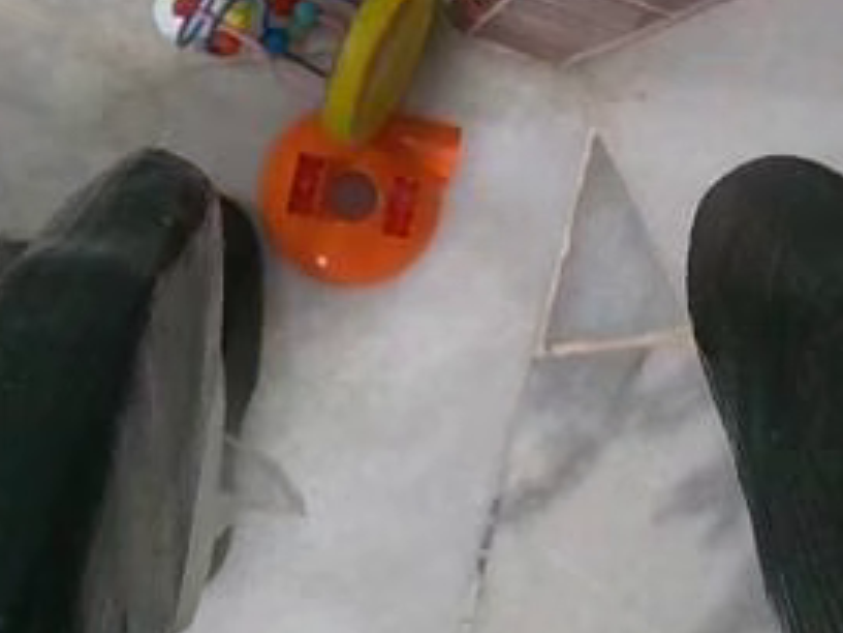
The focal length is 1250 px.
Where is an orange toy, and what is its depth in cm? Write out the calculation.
Location: (354, 212)
Edges: (261, 200), (441, 200)
Apparent size = 441 − 261 = 180 px
Real size ≈ 9.1 cm
Depth = focal length × real size / apparent size = 1250 × 9.1 / 180 = 63.2 cm
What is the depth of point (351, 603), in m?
0.646
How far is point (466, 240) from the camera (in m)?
0.645
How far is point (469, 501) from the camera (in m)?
0.646
